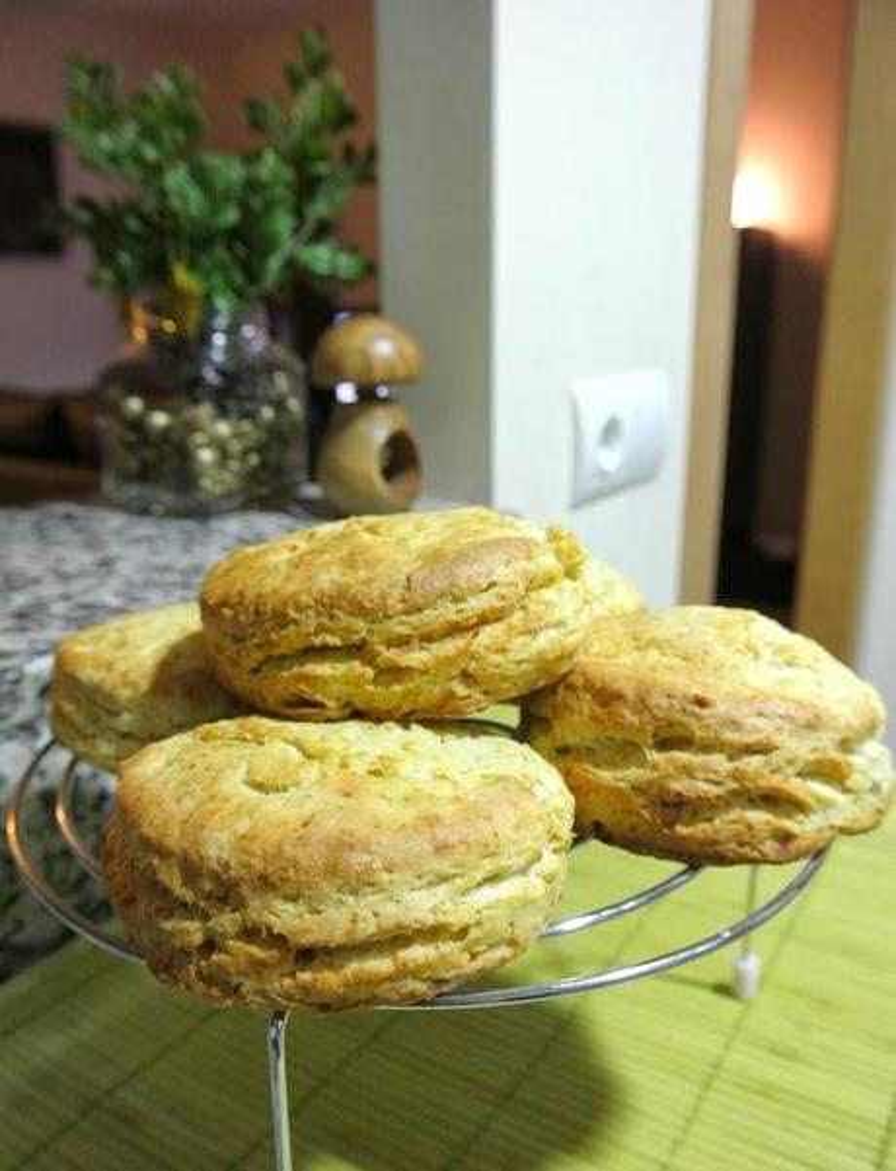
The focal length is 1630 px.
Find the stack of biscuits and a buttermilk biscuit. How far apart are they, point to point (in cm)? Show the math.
Stack of biscuits: at (398, 772), depth ≈ 26.4 cm
Buttermilk biscuit: at (334, 858), depth ≈ 25.1 cm
Difference in the image plane ≈ 1.5 cm
Depth difference = 26.4 - 25.1 = 1.3 cm
Total distance = sqrt(difference in the image plane^2 + depth difference^2) = sqrt(1.5^2 + 1.3^2) = 2.0 cm
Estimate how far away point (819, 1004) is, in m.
0.327
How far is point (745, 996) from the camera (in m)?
0.330
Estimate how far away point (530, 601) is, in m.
0.280
